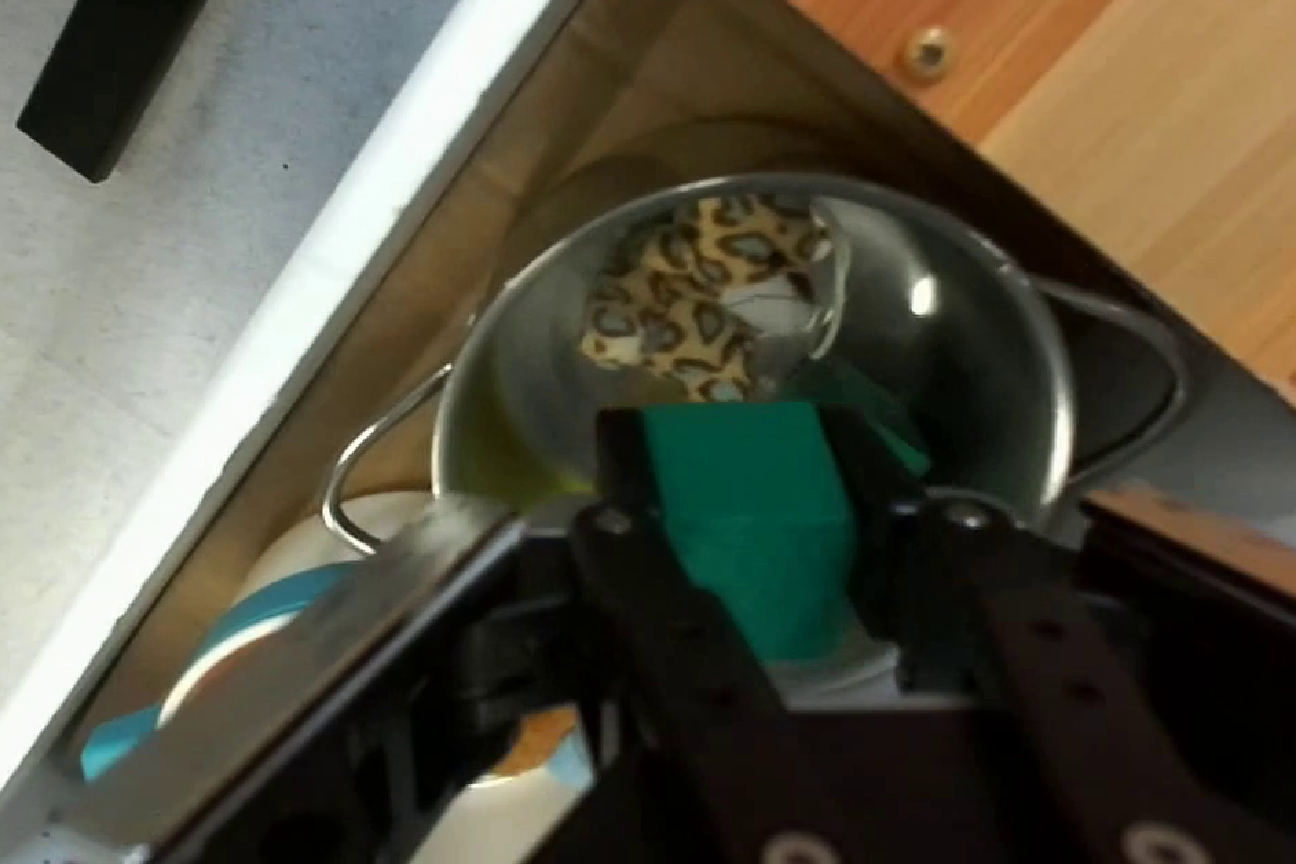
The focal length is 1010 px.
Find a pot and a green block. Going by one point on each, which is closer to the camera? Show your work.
Pot: pixel (963, 303), depth ≈ 22.2 cm
Green block: pixel (757, 520), depth ≈ 13.3 cm
Compare the depths: 13.3 < 22.2
Answer: green block
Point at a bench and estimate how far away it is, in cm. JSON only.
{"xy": [1156, 80], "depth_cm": 14.1}
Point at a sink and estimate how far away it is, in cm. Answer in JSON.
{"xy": [354, 245], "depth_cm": 19.0}
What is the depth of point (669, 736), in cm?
8.2
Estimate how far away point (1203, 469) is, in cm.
19.7
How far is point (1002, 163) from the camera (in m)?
0.148
